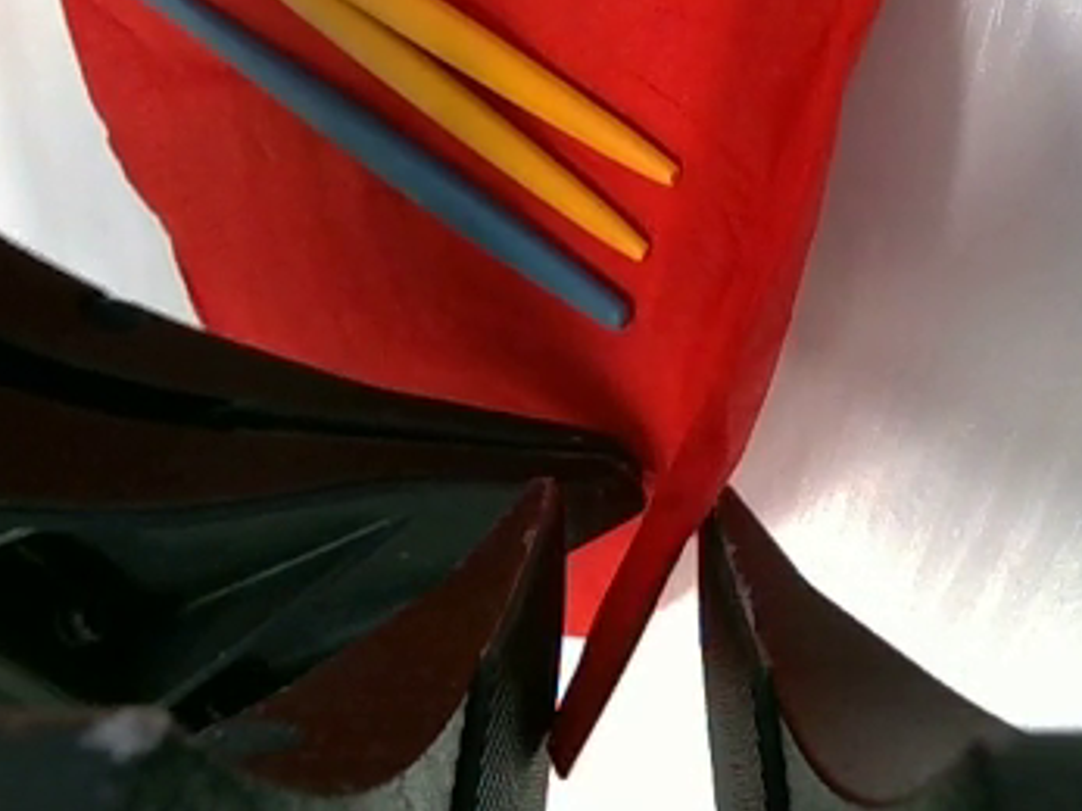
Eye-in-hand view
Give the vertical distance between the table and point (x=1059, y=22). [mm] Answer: 0 millimeters
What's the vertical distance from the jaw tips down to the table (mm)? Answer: 34 millimeters
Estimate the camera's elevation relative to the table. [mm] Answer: 126 millimeters
